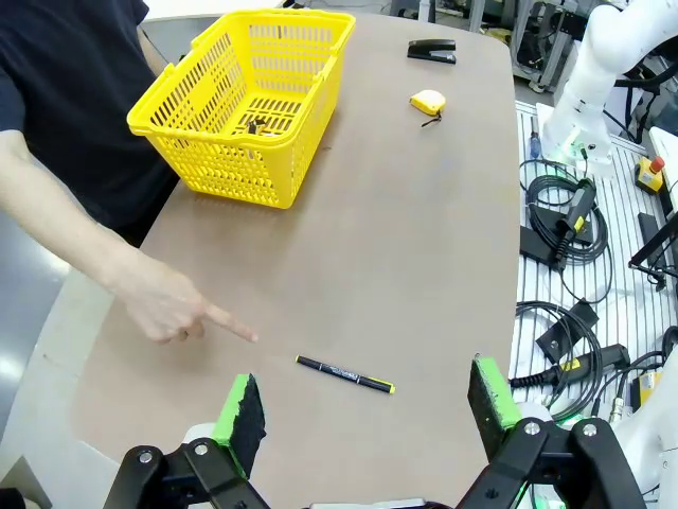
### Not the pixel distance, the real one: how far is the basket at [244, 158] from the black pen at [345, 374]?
12.1 in.

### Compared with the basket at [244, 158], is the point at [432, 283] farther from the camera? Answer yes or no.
Yes.

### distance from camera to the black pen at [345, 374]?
18.8 in.

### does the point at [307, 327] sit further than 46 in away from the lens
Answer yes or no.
No.

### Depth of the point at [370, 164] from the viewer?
25.7 in.

